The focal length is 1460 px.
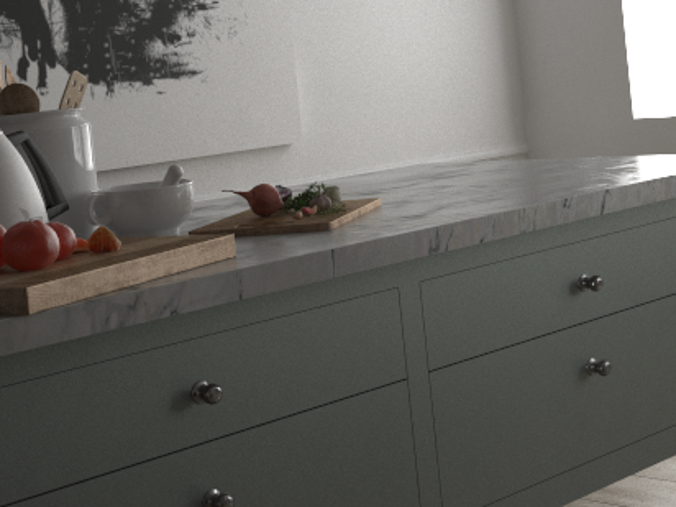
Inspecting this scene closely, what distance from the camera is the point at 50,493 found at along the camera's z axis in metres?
1.67

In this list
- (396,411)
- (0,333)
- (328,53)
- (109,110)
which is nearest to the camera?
(0,333)

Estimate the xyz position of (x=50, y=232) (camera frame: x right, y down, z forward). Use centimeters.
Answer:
(-33, -2, 167)

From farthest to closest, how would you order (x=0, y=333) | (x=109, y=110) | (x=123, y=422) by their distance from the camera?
(x=109, y=110) > (x=123, y=422) > (x=0, y=333)

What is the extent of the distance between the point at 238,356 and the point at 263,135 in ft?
8.29

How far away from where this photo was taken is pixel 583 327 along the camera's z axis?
240 centimetres

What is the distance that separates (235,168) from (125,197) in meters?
2.18

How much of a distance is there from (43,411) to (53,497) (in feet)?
0.33

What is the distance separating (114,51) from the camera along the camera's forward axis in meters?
3.95

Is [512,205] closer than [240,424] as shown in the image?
No

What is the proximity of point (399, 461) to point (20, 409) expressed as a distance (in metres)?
0.64

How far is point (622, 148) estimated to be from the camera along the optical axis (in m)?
5.05

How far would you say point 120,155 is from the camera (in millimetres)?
3977

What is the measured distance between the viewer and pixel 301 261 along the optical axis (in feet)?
5.98

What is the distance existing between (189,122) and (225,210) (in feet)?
5.36

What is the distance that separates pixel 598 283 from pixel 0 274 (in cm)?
107

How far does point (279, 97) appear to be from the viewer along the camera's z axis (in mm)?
4397

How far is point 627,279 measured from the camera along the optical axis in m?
2.49

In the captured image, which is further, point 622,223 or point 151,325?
point 622,223

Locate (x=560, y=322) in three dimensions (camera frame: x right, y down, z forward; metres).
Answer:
(0.35, 0.11, 2.35)

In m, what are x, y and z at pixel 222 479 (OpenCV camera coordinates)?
(-0.15, 0.28, 1.86)

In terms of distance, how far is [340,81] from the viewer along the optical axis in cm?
464
